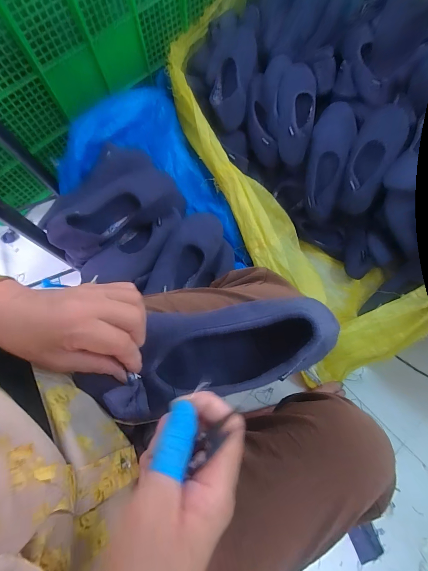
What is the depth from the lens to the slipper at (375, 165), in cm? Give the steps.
Edges: (398, 104), (344, 212)
Actual size across the view ~ 29.1 cm
Size in the image = sqrt((398 - 344)**2 + (212 - 104)**2) = 121 px
Focal length ~ 280 px
Distance from the camera = focal length * actual size / size in the image = 280 * 29.1 / 121 = 67.3 cm
